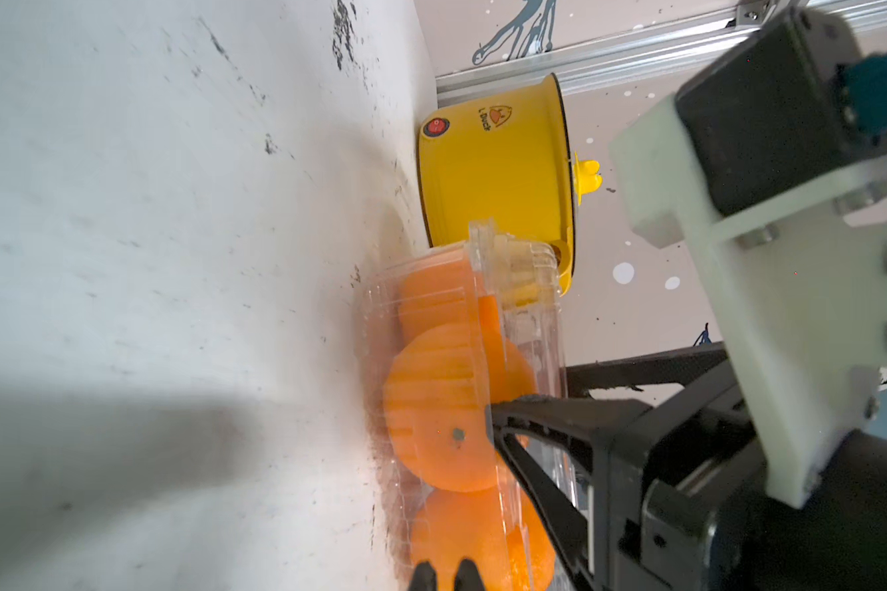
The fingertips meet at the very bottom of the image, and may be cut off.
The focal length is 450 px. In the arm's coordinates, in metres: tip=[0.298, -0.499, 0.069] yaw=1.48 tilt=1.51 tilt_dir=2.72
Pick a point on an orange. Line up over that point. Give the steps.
Orange: pixel (453, 423)
Going straight down, the gripper lands at: (443, 580)
Offset right in the picture: about 0.057 m
Offset up in the picture: about 0.073 m
Picture right, in the arm's axes = (cos(yaw), sin(yaw)) = (cos(1.48), sin(1.48)) = (0.091, 0.996)
Picture up, in the arm's axes = (-sin(yaw), cos(yaw)) = (-0.996, 0.091)
Move = offset right * picture right + offset up * picture up = 0.057 * (0.091, 0.996) + 0.073 * (-0.996, 0.091) = (-0.068, 0.063) m
New position = tip + move = (0.298, -0.499) + (-0.068, 0.063) = (0.230, -0.436) m
Length of the move = sqrt((-0.068)^2 + 0.063^2) = 0.093 m
Lined up before moving (within 0.02 m)? 0.093 >= 0.02, so no
